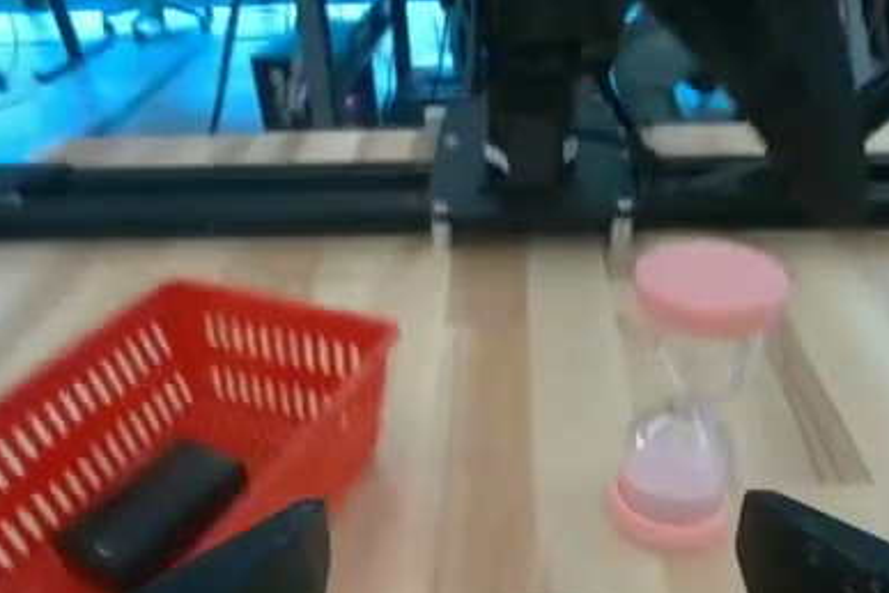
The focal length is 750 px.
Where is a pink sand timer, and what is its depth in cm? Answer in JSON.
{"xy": [713, 286], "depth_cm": 21.4}
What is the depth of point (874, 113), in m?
0.408
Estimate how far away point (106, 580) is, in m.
0.245
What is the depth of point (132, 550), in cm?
24.7
